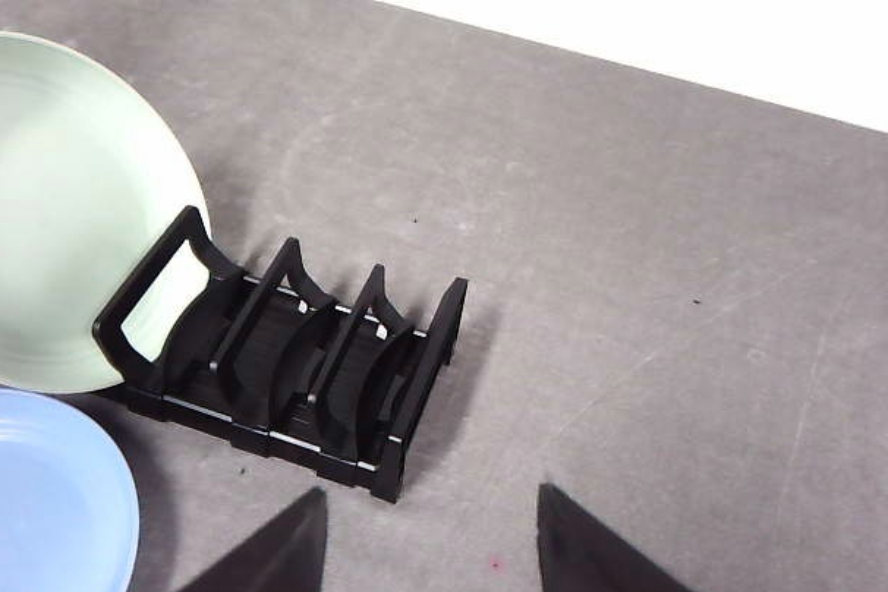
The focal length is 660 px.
Operator: The black rack @ (299, 377) left of gripper? Return JSON.
Robot: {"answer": true}
Operator: If the robot picked up the blue plate @ (46, 506), which way would it have to carry it in the image to reach the black rack @ (299, 377), down or up? Return JSON.
Robot: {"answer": "up"}
Operator: In terms of the image's left and right, which way does the black rack @ (299, 377) go to reach the blue plate @ (46, 506)? Return JSON.
Robot: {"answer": "left"}
Operator: Would a 5 inches advance of the gripper push its fingertips past the spot where they're even with the blue plate @ (46, 506)? Return JSON.
Robot: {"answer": false}
